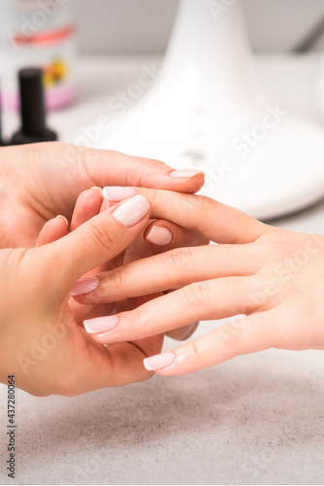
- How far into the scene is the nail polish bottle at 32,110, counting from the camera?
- 0.607 m
